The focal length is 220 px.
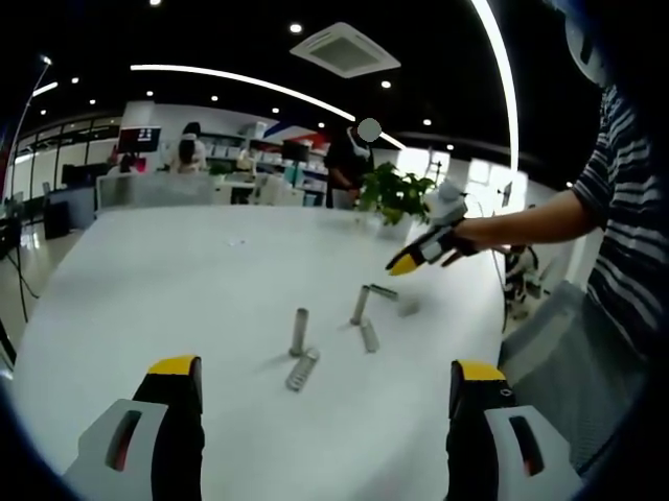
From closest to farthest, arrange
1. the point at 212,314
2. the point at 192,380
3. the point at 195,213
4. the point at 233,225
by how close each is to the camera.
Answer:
the point at 192,380, the point at 212,314, the point at 233,225, the point at 195,213

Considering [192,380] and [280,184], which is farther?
[280,184]

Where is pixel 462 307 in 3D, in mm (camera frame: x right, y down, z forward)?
(284, 103, 407)

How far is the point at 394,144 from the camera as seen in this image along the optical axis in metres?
4.945

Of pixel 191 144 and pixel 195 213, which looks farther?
pixel 191 144

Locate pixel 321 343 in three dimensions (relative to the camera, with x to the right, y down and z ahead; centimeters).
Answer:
(-1.1, 10.2, 25.2)

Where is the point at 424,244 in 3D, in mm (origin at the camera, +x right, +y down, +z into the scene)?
(159, -24, 347)

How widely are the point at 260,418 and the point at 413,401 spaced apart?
0.148 metres

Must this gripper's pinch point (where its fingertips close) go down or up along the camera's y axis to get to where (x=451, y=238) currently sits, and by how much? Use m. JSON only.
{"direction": "up", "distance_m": 0.094}

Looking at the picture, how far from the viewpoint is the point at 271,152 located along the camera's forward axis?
473.5 cm

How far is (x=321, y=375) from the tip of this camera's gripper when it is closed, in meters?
0.108

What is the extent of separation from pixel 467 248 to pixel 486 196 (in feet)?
15.715

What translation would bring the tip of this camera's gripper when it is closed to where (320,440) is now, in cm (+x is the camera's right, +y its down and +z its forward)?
(-1.1, 8.6, 1.7)

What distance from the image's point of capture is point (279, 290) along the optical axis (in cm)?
35.4

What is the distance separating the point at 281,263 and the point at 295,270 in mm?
43

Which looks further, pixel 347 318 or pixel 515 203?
pixel 515 203

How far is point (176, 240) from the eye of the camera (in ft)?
1.535

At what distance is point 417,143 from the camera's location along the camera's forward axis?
182.30 inches

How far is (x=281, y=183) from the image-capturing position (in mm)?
2867

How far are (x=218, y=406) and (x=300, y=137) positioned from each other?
228.77 inches

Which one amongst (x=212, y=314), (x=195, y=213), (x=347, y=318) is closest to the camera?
(x=212, y=314)

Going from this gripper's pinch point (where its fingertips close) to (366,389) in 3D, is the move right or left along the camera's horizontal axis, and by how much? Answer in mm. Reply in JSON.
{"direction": "right", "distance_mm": 33}

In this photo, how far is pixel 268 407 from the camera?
0.506 ft

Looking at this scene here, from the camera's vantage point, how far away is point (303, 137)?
4.976 m

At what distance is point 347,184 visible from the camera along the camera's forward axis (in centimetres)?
153.5

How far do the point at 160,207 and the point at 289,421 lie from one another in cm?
111.7

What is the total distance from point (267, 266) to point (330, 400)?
0.309 meters
